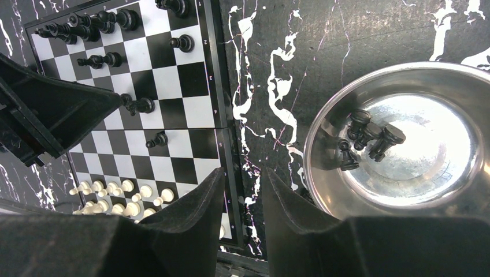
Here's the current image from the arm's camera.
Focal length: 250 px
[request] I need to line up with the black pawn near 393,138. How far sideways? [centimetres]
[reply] right 11.2
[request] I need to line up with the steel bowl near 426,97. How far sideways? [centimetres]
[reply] right 13.4
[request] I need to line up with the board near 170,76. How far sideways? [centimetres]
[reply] left 7.4
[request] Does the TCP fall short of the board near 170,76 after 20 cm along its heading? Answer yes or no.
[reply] no
